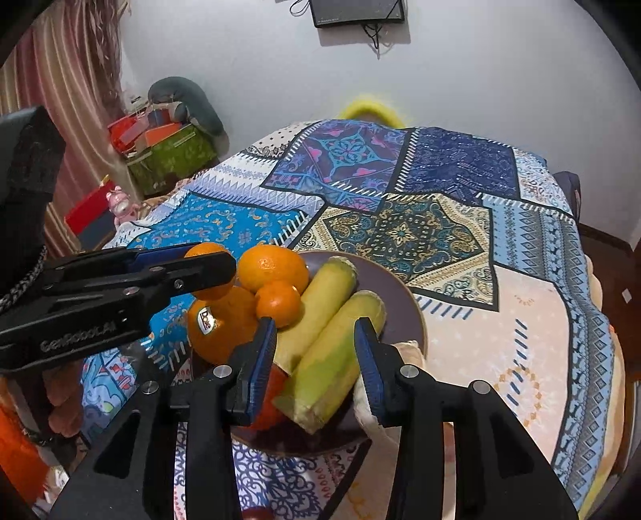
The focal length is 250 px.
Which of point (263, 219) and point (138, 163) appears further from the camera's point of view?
point (138, 163)

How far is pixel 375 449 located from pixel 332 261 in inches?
6.25

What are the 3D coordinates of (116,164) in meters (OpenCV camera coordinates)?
(-1.261, -0.647, 1.122)

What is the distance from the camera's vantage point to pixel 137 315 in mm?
67

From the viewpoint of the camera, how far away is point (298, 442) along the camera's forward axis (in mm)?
128

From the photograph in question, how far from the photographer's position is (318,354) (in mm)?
138

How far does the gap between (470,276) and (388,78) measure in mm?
1080

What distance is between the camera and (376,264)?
23.0cm

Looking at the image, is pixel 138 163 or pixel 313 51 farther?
pixel 138 163

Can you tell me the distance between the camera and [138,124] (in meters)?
1.02

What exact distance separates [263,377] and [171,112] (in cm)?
159.7

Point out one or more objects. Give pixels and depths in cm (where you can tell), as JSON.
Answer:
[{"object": "patchwork cloth", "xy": [533, 340]}, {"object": "dark plate", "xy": [401, 292], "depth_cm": 20.1}, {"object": "small orange", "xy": [204, 249]}]

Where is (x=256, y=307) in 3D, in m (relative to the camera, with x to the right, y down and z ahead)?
(-0.041, 0.031, 0.176)

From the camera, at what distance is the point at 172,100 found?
1048 mm

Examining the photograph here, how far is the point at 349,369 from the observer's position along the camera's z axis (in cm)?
13.5

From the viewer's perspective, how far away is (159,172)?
3.747 ft

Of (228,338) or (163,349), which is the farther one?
(163,349)

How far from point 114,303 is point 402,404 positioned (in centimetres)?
9.7
